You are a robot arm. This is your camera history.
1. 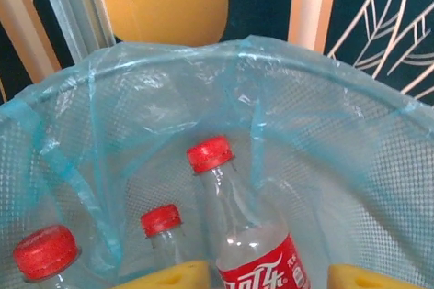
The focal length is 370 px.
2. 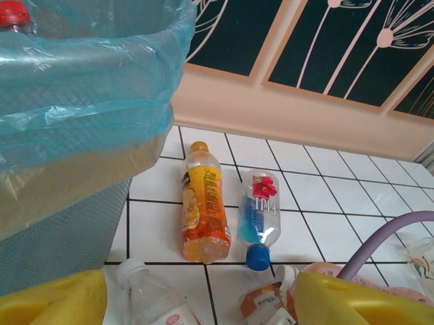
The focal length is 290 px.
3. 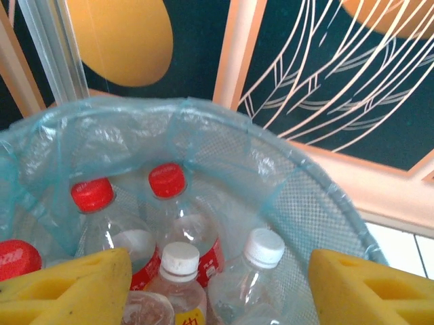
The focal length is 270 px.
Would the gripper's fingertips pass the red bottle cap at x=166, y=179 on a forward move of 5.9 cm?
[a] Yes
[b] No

[b] No

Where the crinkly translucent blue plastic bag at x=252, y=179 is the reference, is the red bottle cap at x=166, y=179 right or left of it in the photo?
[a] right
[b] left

[b] left

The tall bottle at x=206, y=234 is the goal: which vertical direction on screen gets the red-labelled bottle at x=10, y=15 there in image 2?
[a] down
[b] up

[a] down

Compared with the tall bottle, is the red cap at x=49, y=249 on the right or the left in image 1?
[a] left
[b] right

[a] left

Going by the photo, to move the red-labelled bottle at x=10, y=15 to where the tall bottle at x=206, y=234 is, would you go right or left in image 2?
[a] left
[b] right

[b] right

